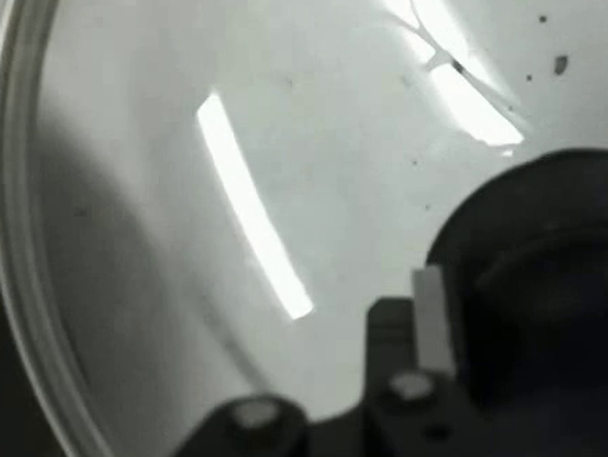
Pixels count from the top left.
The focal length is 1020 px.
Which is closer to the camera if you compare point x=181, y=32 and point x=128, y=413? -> Point x=181, y=32.
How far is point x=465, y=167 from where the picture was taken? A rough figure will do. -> 265 mm.
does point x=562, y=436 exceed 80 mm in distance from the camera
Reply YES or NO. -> YES.
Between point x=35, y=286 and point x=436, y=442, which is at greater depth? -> Point x=35, y=286.
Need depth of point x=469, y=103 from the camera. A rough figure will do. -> 259 mm.
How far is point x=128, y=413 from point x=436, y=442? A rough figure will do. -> 213 mm.
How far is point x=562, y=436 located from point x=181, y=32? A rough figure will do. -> 160 mm.
